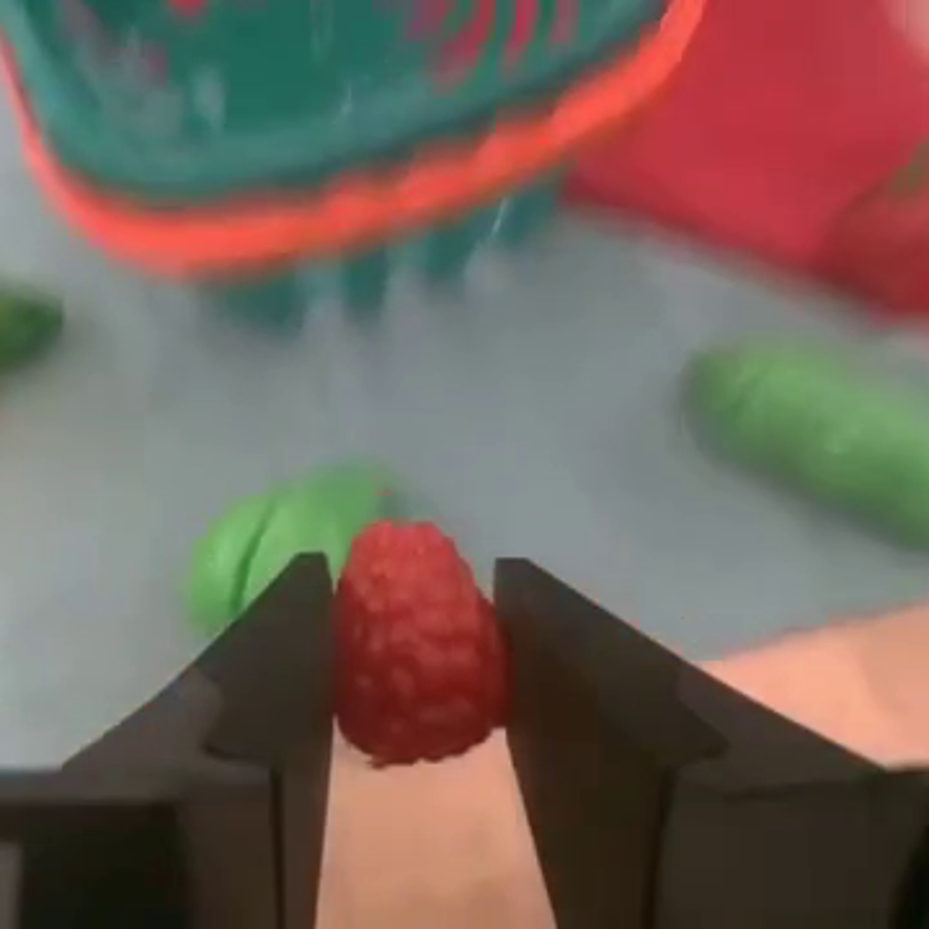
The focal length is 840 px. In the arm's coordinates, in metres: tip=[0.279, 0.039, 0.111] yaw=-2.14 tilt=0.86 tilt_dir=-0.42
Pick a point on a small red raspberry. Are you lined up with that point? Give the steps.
Small red raspberry: pixel (419, 643)
Spot straight below the gripper: (429, 602)
Offset right in the picture ≈ 0.000 m
Offset up in the picture ≈ -0.009 m
Picture right, in the arm's axes = (cos(yaw), sin(yaw)) = (cos(-2.14), sin(-2.14)) = (-0.539, -0.842)
Picture up, in the arm's axes = (-sin(yaw), cos(yaw)) = (0.842, -0.539)
Move = offset right × picture right + offset up × picture up = 0.000 × (-0.539, -0.842) + (-0.009) × (0.842, -0.539) = (-0.008, 0.005) m
Goal = tip + move = (0.279, 0.039) + (-0.008, 0.005) = (0.271, 0.044) m
Distance to move = √((-0.008)² + 0.005²) = 0.009 m
Lined up (within 0.02 m)? 0.009 < 0.02, so yes
